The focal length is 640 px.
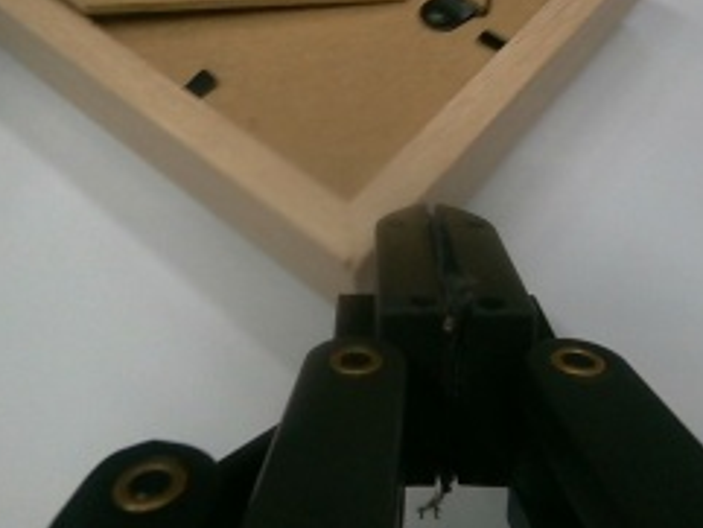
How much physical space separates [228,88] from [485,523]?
9.4cm

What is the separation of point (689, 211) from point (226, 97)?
0.10 metres

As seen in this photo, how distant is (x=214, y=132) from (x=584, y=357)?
0.253 feet

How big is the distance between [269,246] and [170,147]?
0.03 meters

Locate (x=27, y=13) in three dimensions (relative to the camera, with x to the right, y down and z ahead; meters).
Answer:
(-0.069, -0.053, 0.133)

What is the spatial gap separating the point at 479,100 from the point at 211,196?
0.06 m

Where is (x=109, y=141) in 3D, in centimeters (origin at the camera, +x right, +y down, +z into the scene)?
(-5.8, -3.0, 15.3)

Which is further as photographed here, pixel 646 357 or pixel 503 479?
pixel 646 357

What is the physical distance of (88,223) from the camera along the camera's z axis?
0.468ft

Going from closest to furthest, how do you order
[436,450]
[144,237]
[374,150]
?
[436,450] → [374,150] → [144,237]

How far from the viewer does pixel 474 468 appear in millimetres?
78

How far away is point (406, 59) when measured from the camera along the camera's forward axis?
129mm

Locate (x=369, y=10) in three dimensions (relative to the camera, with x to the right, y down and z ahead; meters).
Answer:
(0.004, -0.056, 0.136)

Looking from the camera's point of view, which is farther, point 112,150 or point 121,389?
point 112,150

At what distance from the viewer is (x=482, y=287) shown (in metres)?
0.07

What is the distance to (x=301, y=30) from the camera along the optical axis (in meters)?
0.13

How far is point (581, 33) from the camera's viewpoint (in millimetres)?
135

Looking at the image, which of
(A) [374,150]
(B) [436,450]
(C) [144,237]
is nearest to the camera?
(B) [436,450]

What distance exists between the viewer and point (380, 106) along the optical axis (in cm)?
12.4

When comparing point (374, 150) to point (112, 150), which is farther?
point (112, 150)

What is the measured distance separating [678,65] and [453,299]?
128 millimetres

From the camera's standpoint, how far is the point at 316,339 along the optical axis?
12.9 cm

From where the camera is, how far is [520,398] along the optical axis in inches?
2.84
